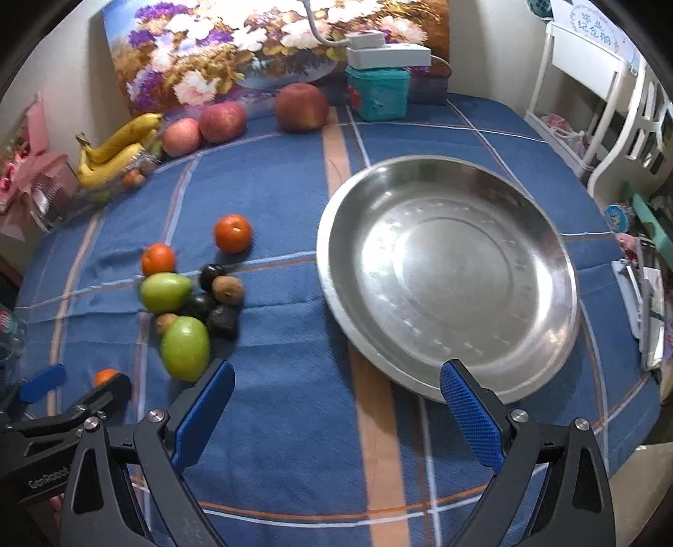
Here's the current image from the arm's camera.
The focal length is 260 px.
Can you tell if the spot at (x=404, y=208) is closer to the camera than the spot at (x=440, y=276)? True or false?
false

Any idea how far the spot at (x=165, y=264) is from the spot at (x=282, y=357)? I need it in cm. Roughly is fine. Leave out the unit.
15

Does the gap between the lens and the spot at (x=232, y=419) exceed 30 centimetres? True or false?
false

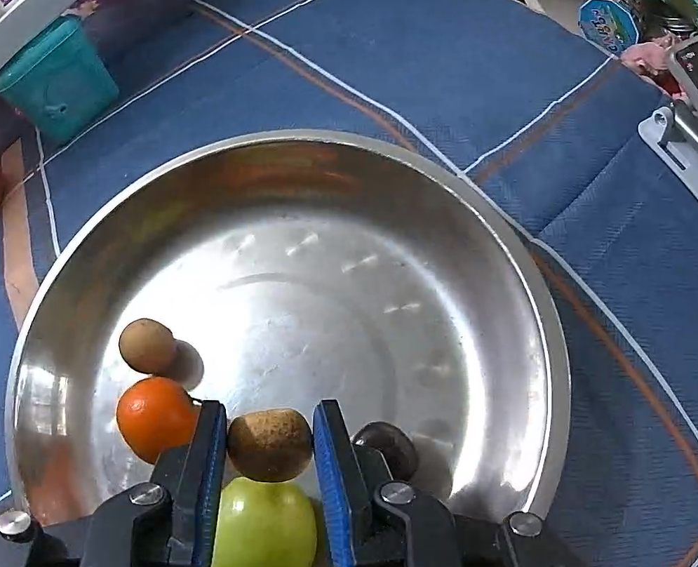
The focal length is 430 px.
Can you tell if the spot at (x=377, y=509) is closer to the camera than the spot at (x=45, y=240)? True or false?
true

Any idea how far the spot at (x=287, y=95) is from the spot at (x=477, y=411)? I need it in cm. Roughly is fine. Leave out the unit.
21

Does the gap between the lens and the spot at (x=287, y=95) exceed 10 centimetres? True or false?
true

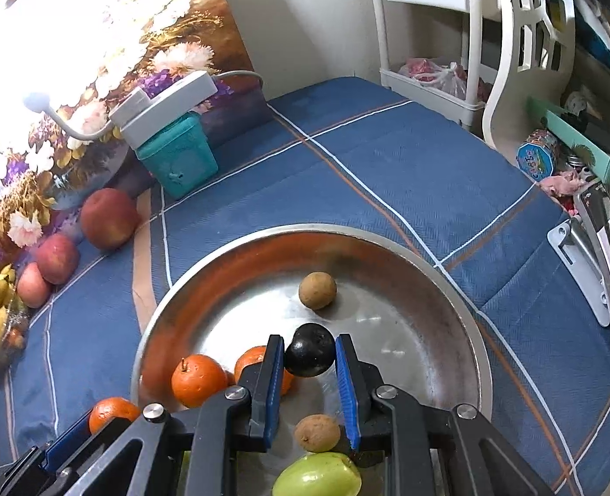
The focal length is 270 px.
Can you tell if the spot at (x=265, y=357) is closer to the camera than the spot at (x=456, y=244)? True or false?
true

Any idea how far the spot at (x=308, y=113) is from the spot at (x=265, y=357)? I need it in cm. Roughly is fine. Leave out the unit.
36

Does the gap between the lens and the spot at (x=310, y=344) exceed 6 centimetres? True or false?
true

